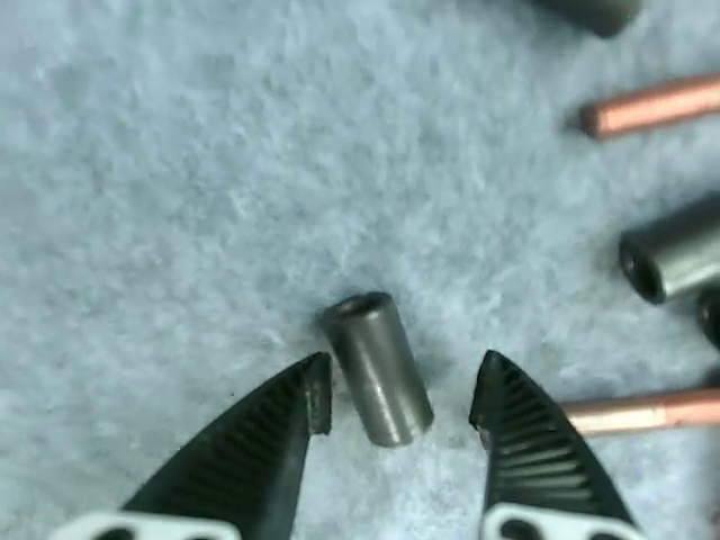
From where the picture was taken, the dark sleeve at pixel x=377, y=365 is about 4.6 inches away.
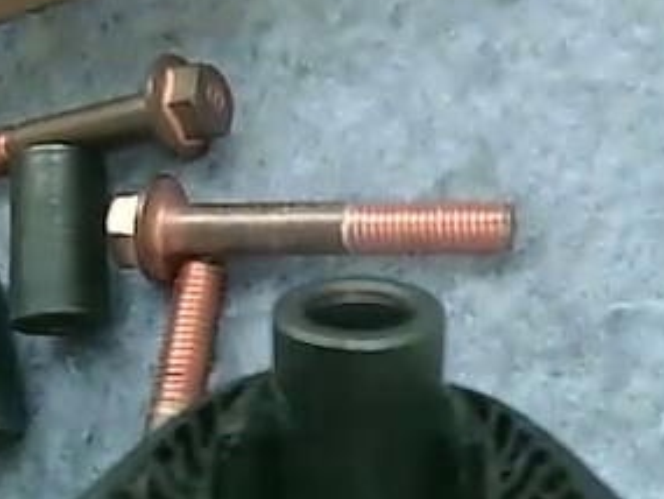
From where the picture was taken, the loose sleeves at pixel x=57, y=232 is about 8.1 inches away.
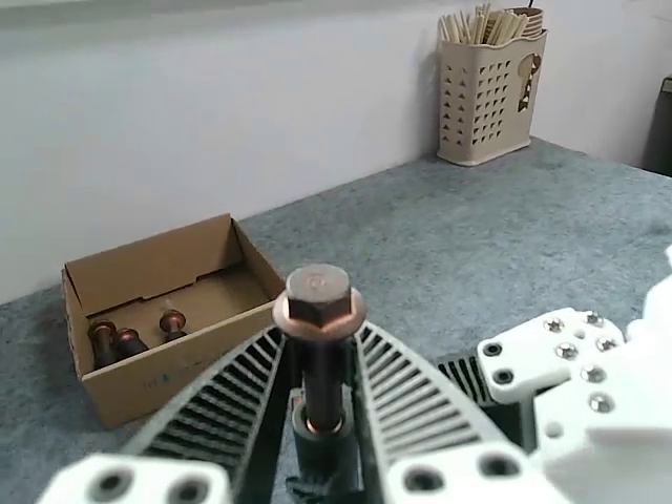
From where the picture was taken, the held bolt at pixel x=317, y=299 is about 4.3 inches away.
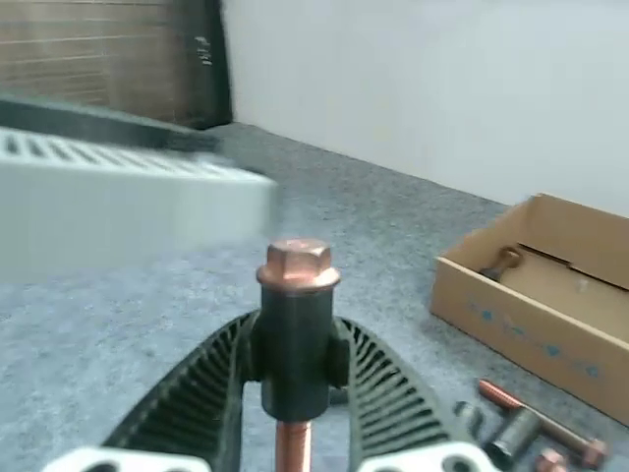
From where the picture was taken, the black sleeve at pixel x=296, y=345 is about 4.2 inches away.
